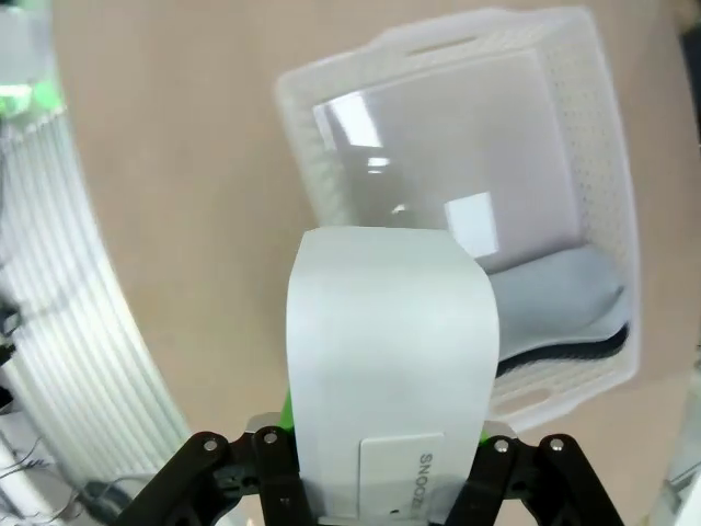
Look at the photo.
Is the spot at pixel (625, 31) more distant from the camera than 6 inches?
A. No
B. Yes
B. Yes

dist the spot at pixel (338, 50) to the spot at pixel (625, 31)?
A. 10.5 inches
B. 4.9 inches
A. 10.5 inches

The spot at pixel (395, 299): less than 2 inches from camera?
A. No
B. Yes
A. No

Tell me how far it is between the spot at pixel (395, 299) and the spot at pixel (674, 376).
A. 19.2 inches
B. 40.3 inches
A. 19.2 inches

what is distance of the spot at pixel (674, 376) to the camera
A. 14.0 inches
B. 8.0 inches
A. 14.0 inches

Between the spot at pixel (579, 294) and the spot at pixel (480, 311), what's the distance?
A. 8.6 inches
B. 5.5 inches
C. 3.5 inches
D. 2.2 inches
A. 8.6 inches

